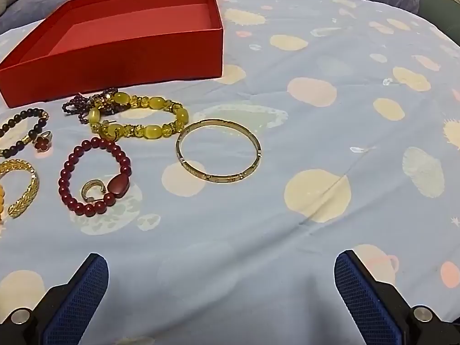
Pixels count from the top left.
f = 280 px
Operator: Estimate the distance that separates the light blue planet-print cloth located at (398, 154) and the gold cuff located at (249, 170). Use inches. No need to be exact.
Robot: Approx. 5in
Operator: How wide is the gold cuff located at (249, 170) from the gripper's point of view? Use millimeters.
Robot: Approx. 62mm
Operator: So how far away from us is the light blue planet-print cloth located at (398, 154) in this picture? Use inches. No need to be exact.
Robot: Approx. 8in
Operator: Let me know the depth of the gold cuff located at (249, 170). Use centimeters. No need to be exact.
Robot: Approx. 19cm
